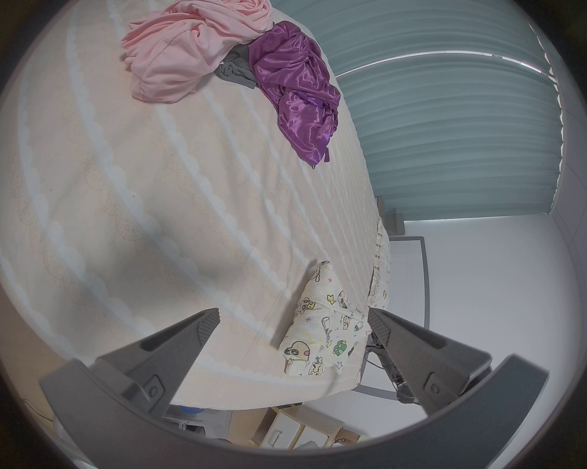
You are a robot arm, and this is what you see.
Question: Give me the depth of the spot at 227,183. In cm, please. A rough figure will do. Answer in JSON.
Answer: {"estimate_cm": 19}

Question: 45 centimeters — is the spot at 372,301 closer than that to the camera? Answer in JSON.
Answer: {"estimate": false}

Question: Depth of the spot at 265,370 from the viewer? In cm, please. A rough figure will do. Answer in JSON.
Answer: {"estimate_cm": 22}

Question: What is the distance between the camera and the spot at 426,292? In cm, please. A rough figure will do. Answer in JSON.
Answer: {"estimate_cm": 103}

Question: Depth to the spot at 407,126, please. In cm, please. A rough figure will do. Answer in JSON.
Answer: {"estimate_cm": 98}

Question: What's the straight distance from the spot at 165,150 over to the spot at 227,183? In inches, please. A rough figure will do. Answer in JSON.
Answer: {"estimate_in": 3}

